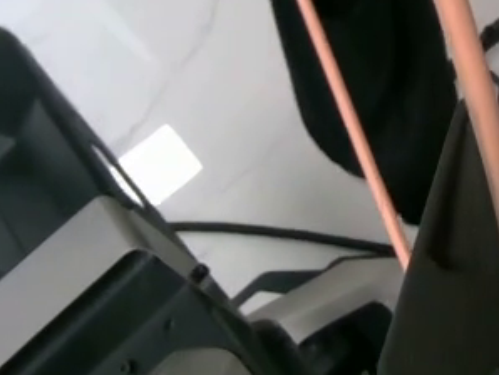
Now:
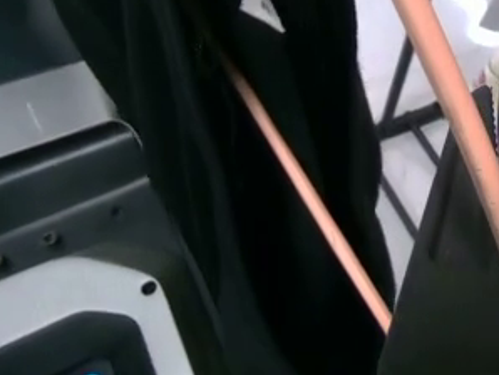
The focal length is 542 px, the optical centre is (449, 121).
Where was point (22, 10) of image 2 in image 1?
[27, 169]
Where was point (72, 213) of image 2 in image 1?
[136, 337]
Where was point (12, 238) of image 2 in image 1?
[99, 374]
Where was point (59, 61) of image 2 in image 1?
[71, 206]
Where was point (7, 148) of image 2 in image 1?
[58, 305]
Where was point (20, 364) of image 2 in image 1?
out of view
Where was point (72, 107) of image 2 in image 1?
[93, 251]
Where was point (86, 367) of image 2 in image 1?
out of view
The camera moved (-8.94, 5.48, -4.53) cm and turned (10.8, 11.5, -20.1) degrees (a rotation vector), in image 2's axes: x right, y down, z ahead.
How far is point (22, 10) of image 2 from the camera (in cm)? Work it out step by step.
Match in image 1: (27, 169)
Lens distortion: too large to triangulate
Depth by eye ≈ 35.7 cm
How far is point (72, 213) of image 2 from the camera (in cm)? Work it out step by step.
Match in image 1: (136, 337)
Lens distortion: small
With the camera's turn undone = (136, 337) rotated by (-10.8, -11.5, 20.1) degrees = (-164, 335)
Disparity in x = -164 − 72 = -236 px
Pixels from centre = -164 − 449 = -613 px
Depth = (focal length × move right − pixels from centre × move ahead) ÷ disparity = (542 × (-8.94) − (-613) × (-4.53)) ÷ (-236) = (-4845.48 − 2776.89) ÷ (-236) = -7622.37 ÷ (-236) = 32.3 cm
